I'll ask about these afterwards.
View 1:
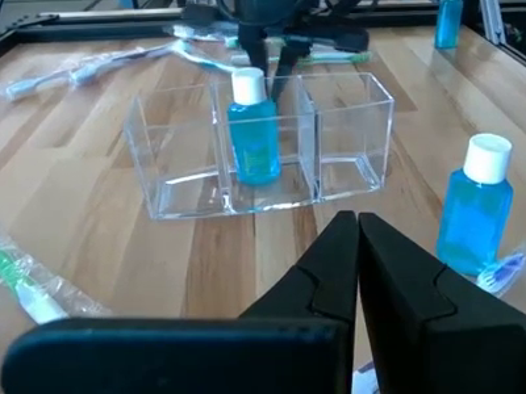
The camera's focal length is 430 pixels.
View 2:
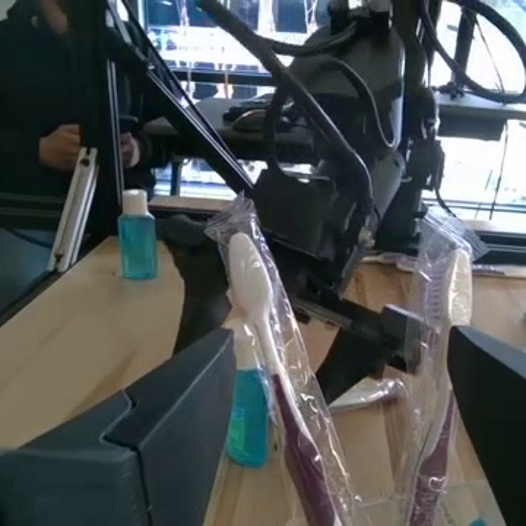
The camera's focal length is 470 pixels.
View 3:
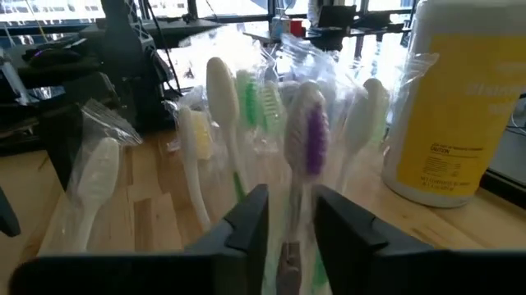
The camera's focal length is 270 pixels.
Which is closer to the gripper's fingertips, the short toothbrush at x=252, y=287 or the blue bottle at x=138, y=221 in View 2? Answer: short toothbrush
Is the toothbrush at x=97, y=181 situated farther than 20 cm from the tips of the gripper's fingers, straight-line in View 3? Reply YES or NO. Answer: NO
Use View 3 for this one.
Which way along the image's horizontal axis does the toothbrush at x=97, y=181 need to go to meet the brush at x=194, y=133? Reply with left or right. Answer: right
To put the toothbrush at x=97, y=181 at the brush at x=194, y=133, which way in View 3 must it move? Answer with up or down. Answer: up
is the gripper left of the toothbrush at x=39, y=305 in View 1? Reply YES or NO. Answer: NO
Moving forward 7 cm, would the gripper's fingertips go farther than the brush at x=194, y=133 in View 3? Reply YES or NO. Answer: YES
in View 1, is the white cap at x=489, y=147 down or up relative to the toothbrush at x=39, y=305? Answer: up
